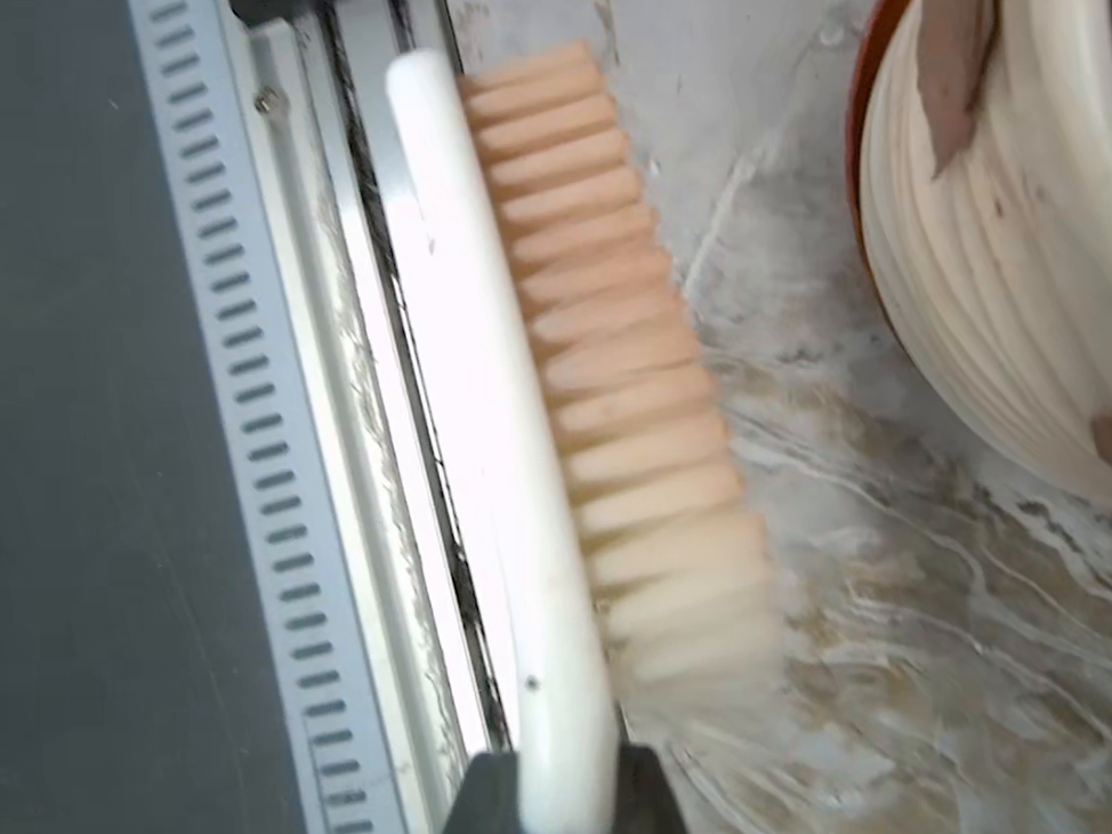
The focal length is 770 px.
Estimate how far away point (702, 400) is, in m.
0.094
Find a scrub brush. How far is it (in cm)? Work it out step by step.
Location: (631, 536)
Opposite edges: (498, 548), (752, 513)
Apparent size = sqrt((752 - 498)**2 + (548 - 513)**2) = 256 px
True size ~ 3.0 cm
Distance = focal length * true size / apparent size = 770 * 3.0 / 256 = 9.0 cm
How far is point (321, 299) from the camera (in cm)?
30.9
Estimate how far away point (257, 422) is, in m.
0.313
